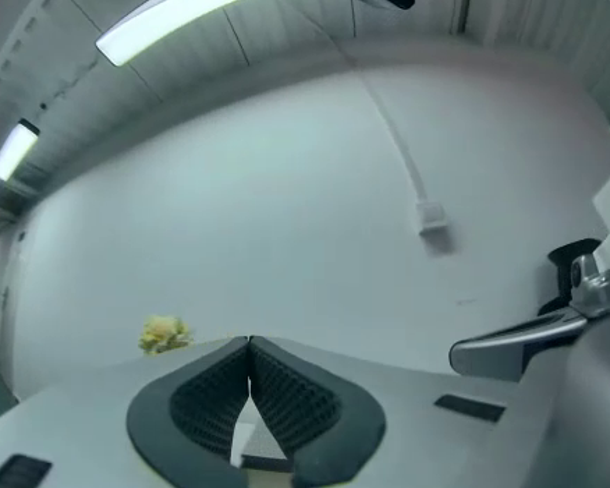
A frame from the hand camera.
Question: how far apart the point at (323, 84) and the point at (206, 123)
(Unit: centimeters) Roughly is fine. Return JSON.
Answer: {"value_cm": 68}

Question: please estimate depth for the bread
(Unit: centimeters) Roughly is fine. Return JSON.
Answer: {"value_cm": null}

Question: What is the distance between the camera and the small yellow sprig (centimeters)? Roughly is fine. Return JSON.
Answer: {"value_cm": 41}

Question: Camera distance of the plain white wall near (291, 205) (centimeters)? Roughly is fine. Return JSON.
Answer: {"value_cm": 76}

